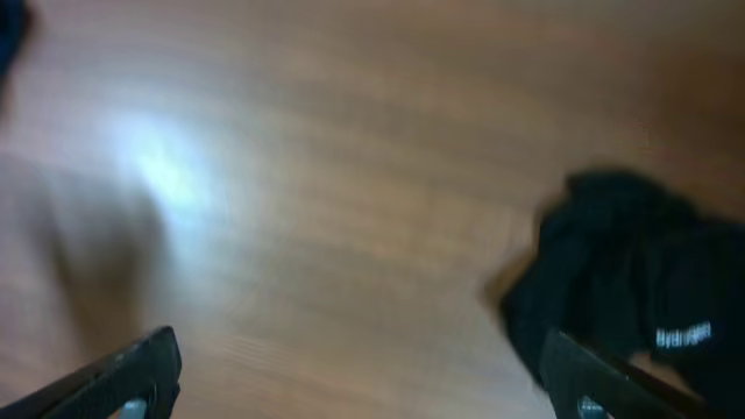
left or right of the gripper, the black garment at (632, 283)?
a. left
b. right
b. right
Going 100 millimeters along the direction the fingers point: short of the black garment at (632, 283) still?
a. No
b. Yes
b. Yes
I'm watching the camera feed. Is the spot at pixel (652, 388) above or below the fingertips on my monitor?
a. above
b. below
b. below
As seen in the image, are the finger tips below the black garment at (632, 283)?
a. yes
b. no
a. yes
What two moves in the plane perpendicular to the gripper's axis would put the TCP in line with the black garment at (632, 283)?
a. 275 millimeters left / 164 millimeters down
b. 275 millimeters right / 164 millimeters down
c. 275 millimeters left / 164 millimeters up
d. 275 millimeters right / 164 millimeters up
b. 275 millimeters right / 164 millimeters down
